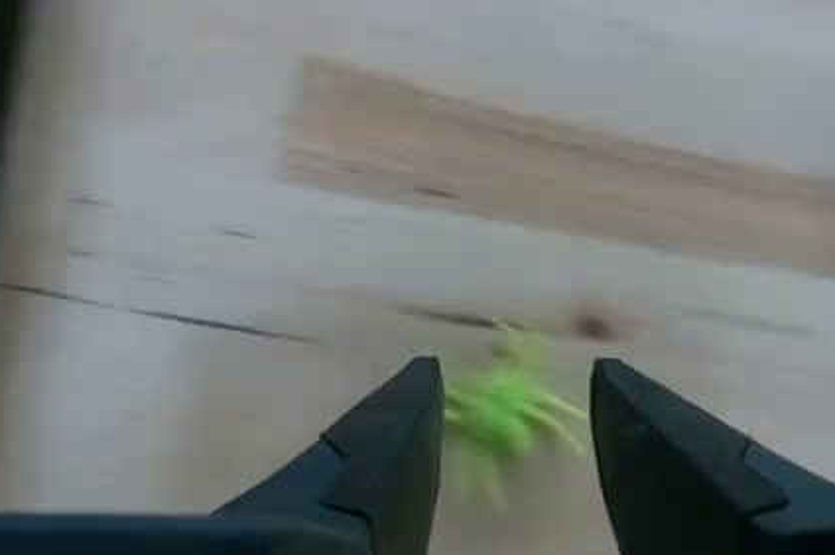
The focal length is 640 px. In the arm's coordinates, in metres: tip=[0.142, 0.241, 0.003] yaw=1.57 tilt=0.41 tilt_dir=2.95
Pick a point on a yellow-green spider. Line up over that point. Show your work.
Yellow-green spider: at (509, 412)
Where the gripper would land: (509, 382)
Offset right in the picture ≈ -0.001 m
Offset up in the picture ≈ -0.005 m
Picture right, in the arm's axes = (cos(yaw), sin(yaw)) = (cos(1.57), sin(1.57)) = (0.001, 1.000)
Picture up, in the arm's axes = (-sin(yaw), cos(yaw)) = (-1.000, 0.001)
Move = offset right × picture right + offset up × picture up = -0.001 × (0.001, 1.000) + (-0.005) × (-1.000, 0.001) = (0.005, -0.001) m
Target = tip + move = (0.142, 0.241) + (0.005, -0.001) = (0.147, 0.240) m
Distance to move = √(0.005² + (-0.001)²) = 0.005 m
Lined up before the move (within 0.02 m)? 0.005 < 0.02, so yes
